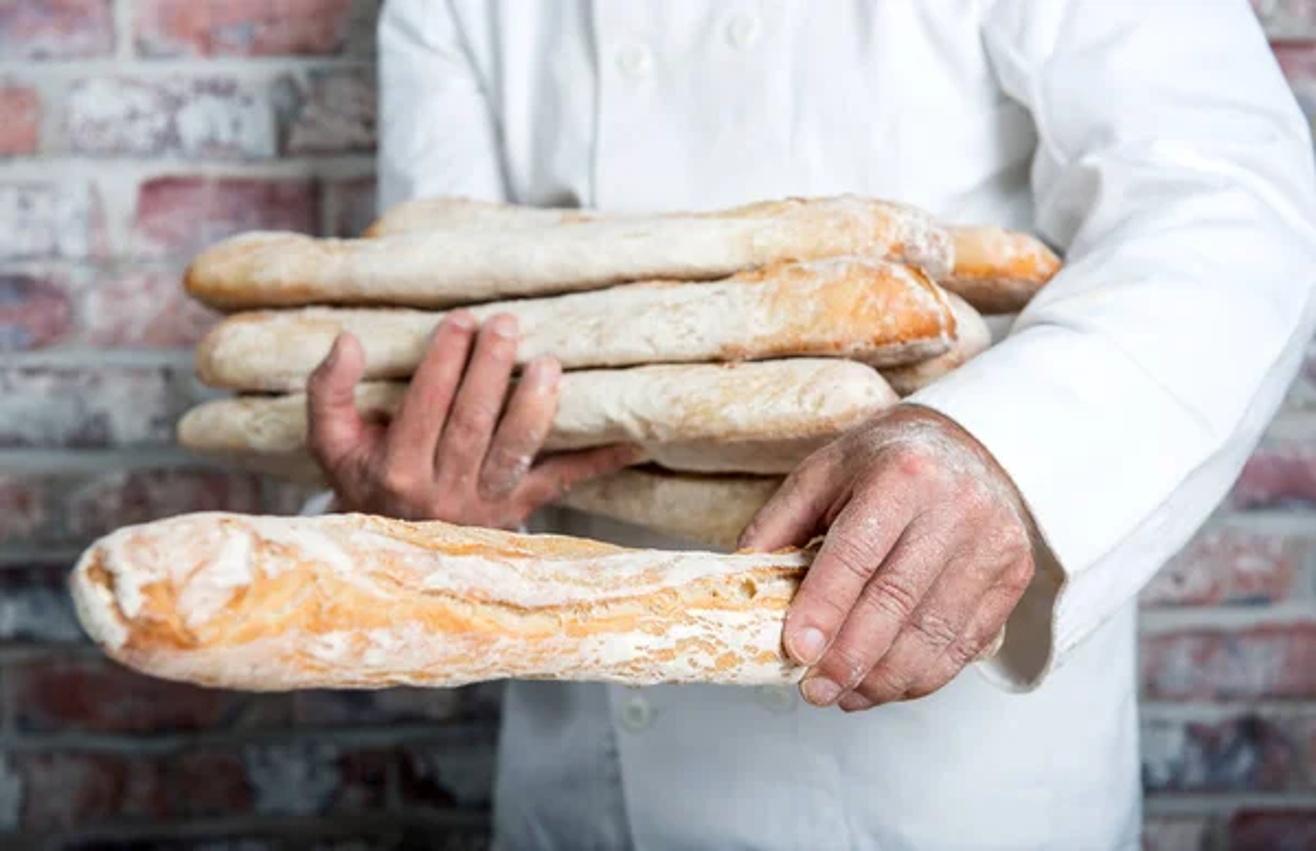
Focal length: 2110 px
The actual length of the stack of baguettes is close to 0.51 m.
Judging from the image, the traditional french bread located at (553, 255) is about 0.46 m long.
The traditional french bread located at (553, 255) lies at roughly 1.28 m from the camera.
